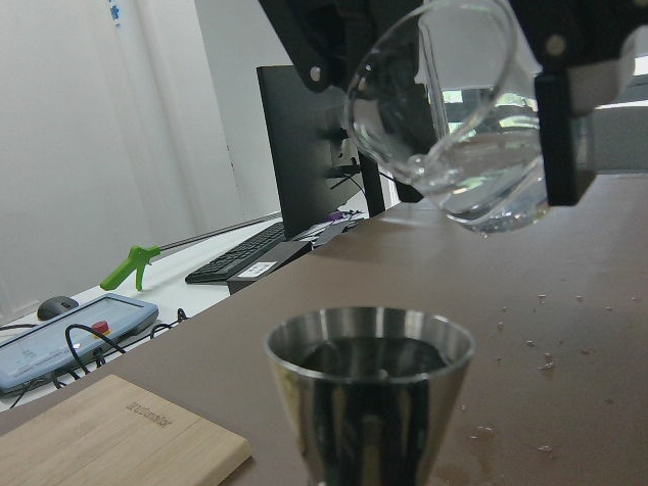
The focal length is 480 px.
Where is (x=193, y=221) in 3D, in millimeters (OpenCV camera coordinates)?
(-717, -121, 2617)

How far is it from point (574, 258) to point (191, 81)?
2.056 meters

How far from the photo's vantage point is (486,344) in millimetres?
503

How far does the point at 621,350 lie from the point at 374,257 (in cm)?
42.6

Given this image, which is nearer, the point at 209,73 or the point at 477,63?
the point at 477,63

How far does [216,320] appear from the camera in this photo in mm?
688

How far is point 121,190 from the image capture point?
103.04 inches

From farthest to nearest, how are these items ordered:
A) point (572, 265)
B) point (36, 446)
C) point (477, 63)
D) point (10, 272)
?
1. point (10, 272)
2. point (572, 265)
3. point (36, 446)
4. point (477, 63)

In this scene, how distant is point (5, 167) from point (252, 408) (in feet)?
7.417

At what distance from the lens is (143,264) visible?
1156 millimetres

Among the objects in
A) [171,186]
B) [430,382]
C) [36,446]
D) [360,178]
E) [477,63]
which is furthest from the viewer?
[171,186]

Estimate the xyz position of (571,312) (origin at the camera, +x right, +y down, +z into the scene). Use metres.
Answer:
(0.278, 0.079, 0.532)

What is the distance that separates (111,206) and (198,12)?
3.658 ft

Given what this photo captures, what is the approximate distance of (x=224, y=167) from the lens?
235.9 centimetres

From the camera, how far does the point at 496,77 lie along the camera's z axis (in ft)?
0.398

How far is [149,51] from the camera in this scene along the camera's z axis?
2349 millimetres

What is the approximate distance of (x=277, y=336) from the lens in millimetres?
271

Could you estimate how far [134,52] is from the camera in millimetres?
2284

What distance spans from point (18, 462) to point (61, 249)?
2.233 m

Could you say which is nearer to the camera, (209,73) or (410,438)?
(410,438)

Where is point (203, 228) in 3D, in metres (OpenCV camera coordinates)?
(-0.653, -0.080, 2.585)

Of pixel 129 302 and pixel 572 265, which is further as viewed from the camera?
pixel 129 302

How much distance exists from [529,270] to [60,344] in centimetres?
81.9
